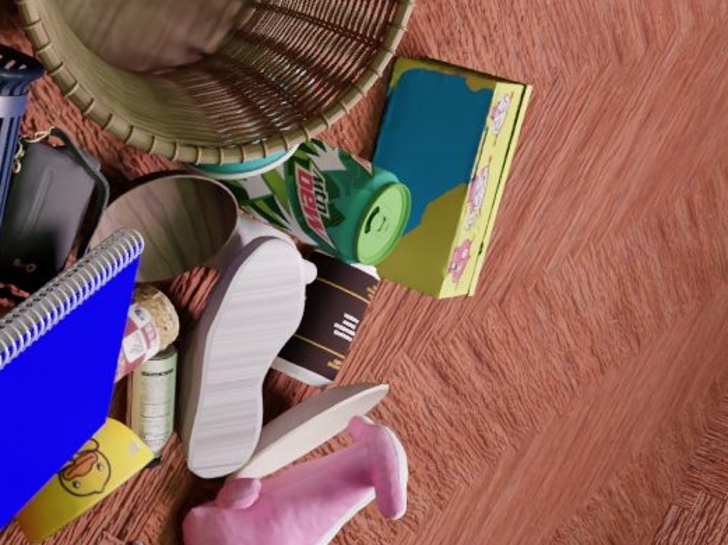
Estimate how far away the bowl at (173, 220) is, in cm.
99.6
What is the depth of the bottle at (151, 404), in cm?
109.9
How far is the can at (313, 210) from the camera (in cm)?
108.0
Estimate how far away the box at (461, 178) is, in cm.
127.4
